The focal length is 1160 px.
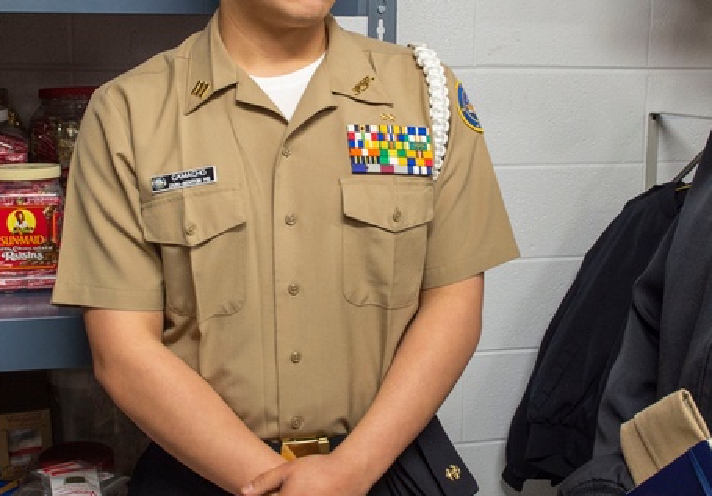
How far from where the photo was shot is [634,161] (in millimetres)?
2647

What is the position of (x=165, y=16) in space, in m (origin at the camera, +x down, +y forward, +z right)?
(-0.46, 2.29, -0.37)

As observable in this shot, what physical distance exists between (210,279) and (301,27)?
380 millimetres

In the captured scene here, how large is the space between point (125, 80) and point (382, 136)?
365mm

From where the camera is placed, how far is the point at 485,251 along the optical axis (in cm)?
168

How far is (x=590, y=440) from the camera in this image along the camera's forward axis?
2342 millimetres

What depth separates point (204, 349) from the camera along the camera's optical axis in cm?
158

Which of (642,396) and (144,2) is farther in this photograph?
(144,2)

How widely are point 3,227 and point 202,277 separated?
48 centimetres

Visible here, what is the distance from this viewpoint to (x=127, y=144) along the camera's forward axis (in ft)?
5.17

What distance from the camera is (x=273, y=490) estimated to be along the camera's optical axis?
1.52 m

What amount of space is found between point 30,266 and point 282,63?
56cm

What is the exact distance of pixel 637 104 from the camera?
261cm

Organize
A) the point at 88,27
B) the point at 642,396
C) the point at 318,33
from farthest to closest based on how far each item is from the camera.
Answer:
the point at 88,27 → the point at 318,33 → the point at 642,396

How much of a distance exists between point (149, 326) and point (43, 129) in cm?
63

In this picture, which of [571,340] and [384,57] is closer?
[384,57]

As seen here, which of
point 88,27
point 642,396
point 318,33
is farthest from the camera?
point 88,27

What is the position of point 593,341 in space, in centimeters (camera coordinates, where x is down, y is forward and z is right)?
(19, 237, 49)

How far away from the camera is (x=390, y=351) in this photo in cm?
166

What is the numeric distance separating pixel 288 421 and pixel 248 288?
0.64 feet

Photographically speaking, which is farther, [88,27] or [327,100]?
[88,27]

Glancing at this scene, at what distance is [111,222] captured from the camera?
1.57 meters

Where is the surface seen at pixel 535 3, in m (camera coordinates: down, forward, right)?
(-0.53, 2.51, 0.39)
